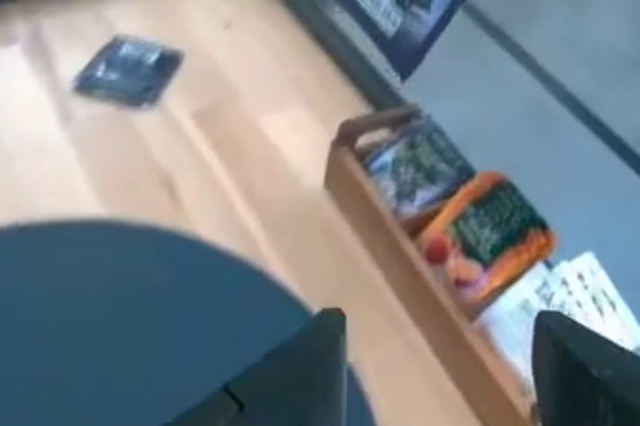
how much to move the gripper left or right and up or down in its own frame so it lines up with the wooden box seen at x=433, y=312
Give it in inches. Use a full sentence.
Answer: To center the wooden box seen at x=433, y=312 on the tool axis, the gripper moves 0.8 in right and 5.0 in down.
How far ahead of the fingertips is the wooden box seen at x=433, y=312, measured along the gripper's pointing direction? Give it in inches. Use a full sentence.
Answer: For the fingertips to be even with the wooden box seen at x=433, y=312, the arm must advance 10.5 in.
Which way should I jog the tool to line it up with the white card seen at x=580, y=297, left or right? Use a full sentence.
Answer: Relative to the gripper, the white card seen at x=580, y=297 is on the right.
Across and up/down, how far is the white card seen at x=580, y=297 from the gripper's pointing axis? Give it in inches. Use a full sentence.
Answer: Aligning the claw with the white card seen at x=580, y=297 in the gripper frame takes 4.3 in right and 4.2 in down.
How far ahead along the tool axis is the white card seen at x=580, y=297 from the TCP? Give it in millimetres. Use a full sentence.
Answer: Moving straight along its axis, the tool tip reaches the level of the white card seen at x=580, y=297 after 247 mm.
